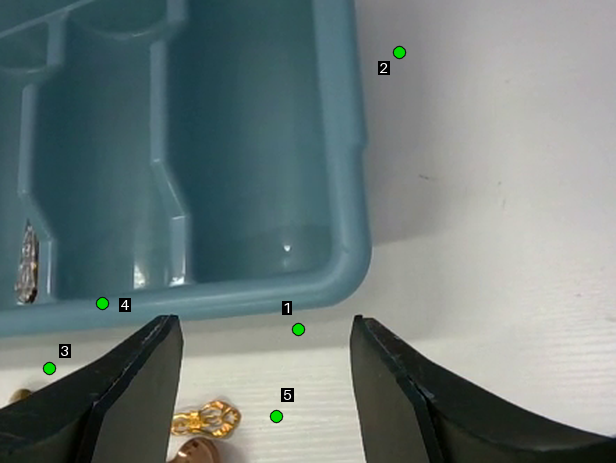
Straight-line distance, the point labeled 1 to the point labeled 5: 2.4 inches.
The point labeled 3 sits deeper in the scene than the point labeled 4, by 4.6 inches.
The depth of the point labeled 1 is 14.9 inches.
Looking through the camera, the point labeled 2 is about 15.7 inches away.
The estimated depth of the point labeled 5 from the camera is 14.6 inches.
